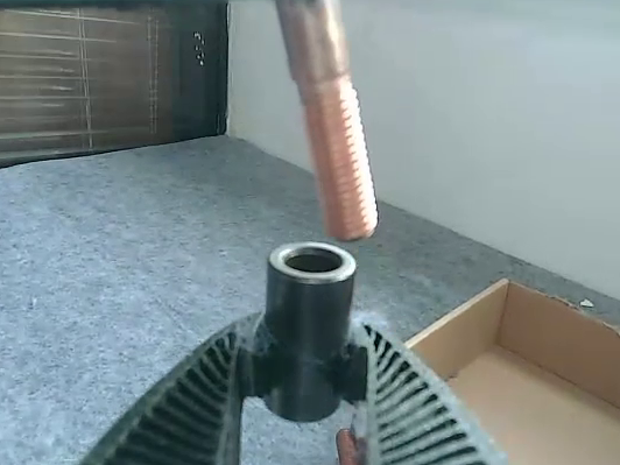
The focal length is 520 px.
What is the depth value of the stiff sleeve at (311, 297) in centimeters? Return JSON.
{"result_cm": 10.2}

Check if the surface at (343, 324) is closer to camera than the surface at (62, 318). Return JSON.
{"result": true}

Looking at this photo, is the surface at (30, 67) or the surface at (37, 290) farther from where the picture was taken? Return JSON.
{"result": "surface at (30, 67)"}

